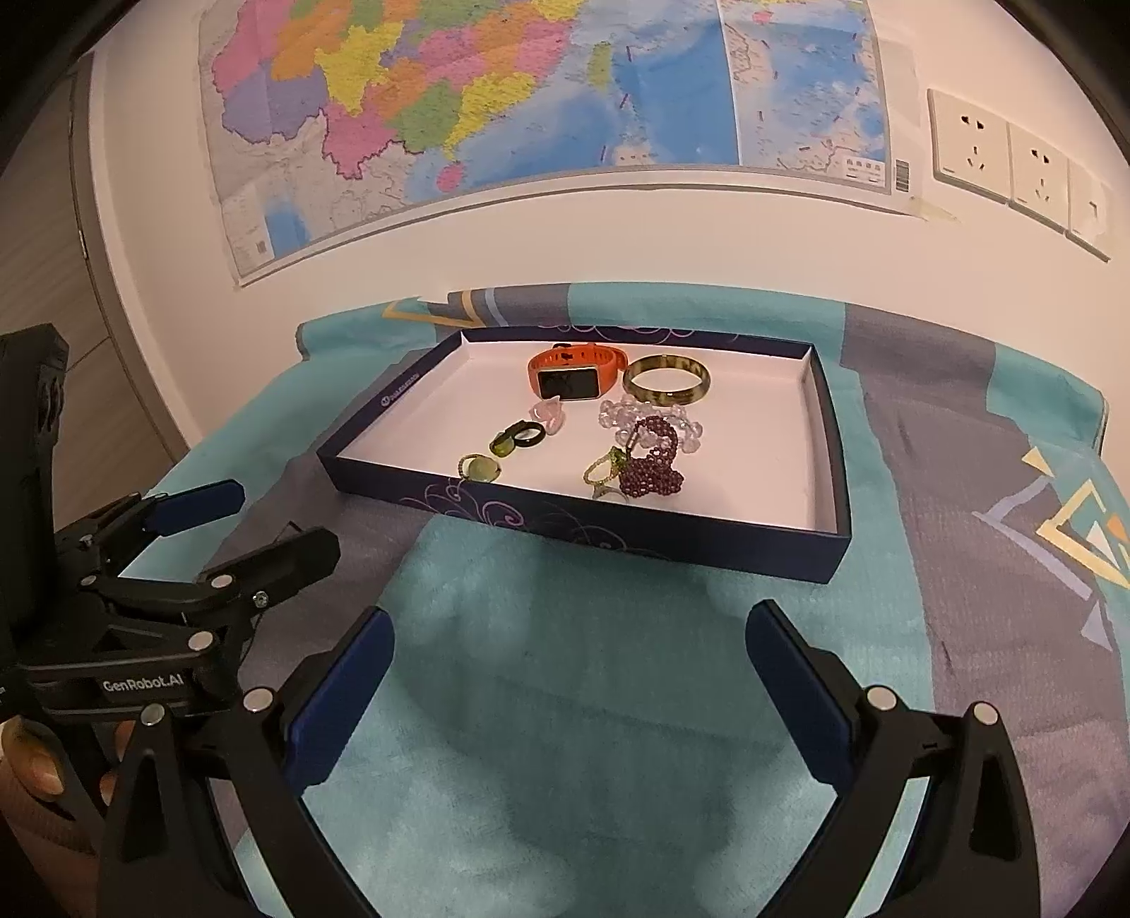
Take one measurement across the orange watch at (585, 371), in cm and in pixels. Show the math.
True size ≈ 6.5 cm
Edge pixels: (528, 373), (621, 371)
Apparent size = √((621 - 528)² + (373 - 371)²) = 93 px
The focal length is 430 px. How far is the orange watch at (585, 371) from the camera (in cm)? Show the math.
Depth = focal length × true size / apparent size = 430 × 6.5 / 93 = 30.1 cm
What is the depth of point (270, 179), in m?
0.386
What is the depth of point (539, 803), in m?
0.119
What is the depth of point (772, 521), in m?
0.195
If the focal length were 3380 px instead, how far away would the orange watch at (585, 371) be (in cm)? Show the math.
Depth = focal length × true size / apparent size = 3380 × 6.5 / 93 = 236.2 cm
